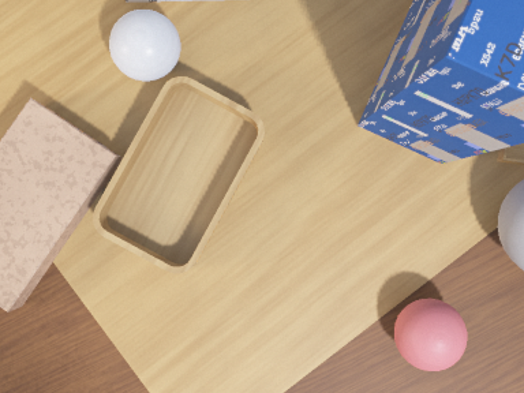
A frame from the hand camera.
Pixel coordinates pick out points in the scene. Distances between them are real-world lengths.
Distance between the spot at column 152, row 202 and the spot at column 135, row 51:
4 inches
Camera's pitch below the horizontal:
88 degrees
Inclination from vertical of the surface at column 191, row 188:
90 degrees
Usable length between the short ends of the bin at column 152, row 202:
4 inches
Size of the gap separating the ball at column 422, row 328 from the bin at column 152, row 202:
5 inches
